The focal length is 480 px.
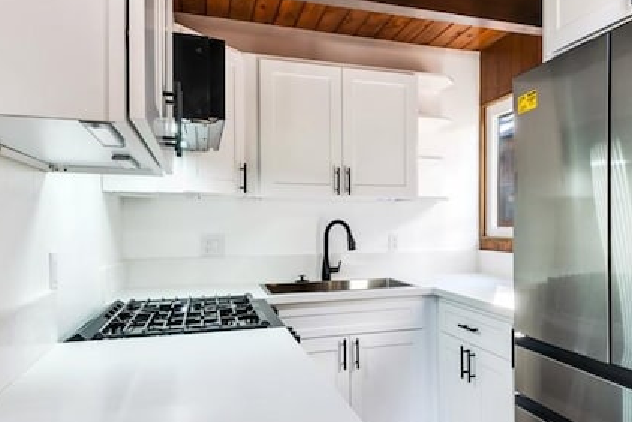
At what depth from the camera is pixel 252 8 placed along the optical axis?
2.63 meters

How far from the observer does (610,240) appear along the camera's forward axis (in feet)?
3.91

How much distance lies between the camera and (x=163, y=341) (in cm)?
139

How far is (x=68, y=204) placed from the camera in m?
1.57

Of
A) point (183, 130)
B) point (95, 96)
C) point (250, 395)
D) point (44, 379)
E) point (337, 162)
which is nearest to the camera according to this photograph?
point (95, 96)

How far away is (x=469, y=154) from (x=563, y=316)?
192cm

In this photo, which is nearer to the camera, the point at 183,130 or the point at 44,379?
the point at 44,379

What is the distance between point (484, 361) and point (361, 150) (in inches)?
50.1

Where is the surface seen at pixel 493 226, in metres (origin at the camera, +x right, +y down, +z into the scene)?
(1.16, 0.10, 3.01)

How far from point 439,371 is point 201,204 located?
1574 millimetres

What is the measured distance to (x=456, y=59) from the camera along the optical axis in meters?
3.11

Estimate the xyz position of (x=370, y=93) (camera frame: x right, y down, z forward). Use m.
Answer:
(0.31, -0.65, 2.68)

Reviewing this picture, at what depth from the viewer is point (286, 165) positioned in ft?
8.41

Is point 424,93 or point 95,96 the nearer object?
point 95,96

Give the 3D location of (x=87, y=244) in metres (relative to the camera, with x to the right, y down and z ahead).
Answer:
(-0.78, 0.12, 1.78)

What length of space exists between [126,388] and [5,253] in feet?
1.27

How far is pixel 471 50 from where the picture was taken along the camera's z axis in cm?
311

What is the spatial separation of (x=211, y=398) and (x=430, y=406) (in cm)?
187

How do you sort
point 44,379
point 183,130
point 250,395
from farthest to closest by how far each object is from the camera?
point 183,130 > point 44,379 > point 250,395

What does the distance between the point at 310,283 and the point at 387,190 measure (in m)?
0.68

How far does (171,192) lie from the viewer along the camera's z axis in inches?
90.9

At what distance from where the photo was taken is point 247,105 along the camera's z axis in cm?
254

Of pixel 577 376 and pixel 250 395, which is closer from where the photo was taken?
pixel 250 395
